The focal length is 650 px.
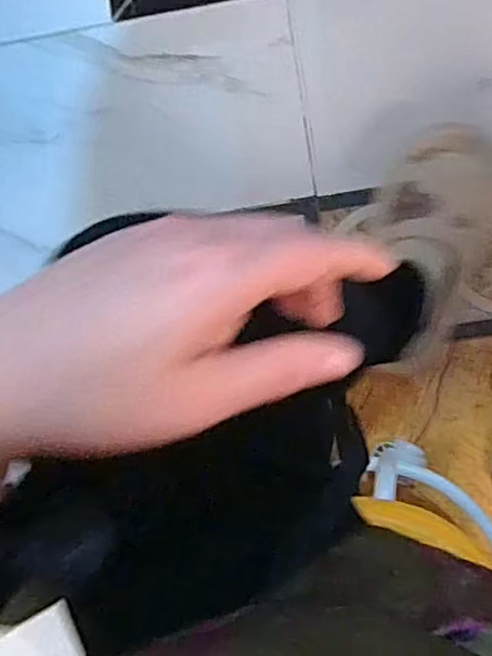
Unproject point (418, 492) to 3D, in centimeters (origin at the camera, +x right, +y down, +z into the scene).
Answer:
(18.5, 17.5, 68.7)

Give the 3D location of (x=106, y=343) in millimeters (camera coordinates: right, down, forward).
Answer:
(-41, 4, 200)

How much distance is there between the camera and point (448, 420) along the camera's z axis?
0.695 m

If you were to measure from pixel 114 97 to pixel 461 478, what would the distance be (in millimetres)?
590

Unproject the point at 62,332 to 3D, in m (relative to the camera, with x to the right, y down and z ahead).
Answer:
(-0.054, 0.001, 0.200)

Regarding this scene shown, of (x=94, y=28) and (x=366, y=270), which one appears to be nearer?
(x=366, y=270)

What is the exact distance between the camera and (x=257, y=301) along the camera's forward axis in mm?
217

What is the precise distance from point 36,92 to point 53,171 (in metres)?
0.105

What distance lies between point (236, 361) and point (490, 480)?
55.6 centimetres

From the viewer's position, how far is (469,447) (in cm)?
69.1

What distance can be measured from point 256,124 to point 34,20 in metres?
0.310

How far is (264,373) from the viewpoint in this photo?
0.225 m

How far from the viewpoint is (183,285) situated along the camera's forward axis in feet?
0.674

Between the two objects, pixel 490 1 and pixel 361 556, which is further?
pixel 490 1

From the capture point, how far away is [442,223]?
1.974 ft

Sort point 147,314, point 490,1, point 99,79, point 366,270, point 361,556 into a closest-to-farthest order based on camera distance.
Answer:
point 147,314 → point 366,270 → point 361,556 → point 490,1 → point 99,79

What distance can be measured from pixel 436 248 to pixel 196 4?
441 millimetres

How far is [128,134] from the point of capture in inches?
30.45

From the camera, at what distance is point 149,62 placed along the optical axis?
2.567 feet

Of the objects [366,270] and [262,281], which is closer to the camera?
[262,281]

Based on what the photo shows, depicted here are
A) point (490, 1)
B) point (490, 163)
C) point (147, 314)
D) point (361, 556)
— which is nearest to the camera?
point (147, 314)

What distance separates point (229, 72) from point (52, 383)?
25.67 inches

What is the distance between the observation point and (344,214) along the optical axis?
0.723 meters
